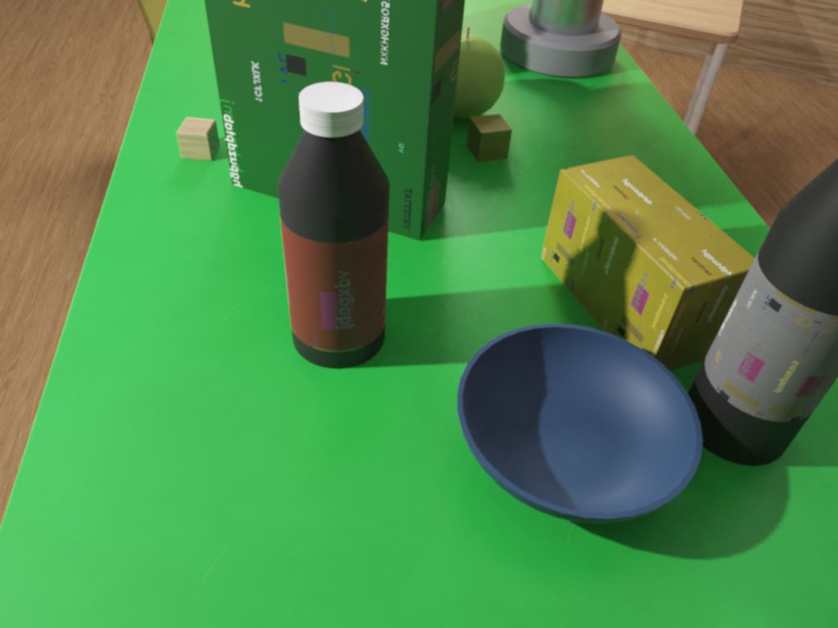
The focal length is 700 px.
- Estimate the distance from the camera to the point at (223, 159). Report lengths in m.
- 0.582 meters
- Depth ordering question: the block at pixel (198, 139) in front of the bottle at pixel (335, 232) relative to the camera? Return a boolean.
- false
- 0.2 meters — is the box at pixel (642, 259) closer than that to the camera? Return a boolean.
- false
